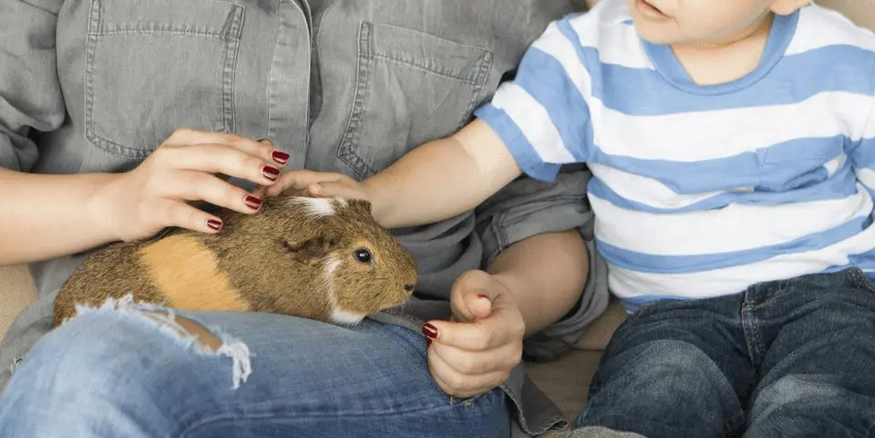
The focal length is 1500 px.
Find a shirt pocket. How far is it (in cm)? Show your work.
Position in the image: (408, 93)
Edges: (341, 159), (463, 44)
Apparent size = √((463 - 341)² + (159 - 44)²) = 168 px
True size ≈ 13.0 cm
Distance = focal length × true size / apparent size = 1500 × 13.0 / 168 = 116.1 cm
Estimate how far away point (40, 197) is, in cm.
105.7
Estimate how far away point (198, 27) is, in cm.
110.9
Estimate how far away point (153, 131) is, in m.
1.12
